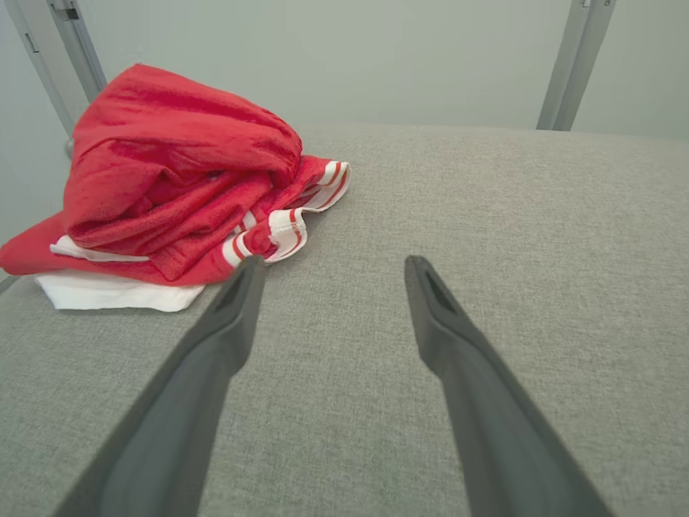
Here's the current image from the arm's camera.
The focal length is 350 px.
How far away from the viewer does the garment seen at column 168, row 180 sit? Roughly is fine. Around 20 centimetres
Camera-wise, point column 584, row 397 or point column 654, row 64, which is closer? Point column 584, row 397
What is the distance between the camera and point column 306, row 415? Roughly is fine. Around 16 centimetres
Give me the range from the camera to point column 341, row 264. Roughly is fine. Around 22 centimetres
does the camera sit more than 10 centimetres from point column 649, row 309 Yes
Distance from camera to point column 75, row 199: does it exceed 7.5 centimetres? Yes
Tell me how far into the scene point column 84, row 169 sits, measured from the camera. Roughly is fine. Around 17 centimetres
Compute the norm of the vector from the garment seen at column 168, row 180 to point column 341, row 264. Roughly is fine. Around 12 centimetres
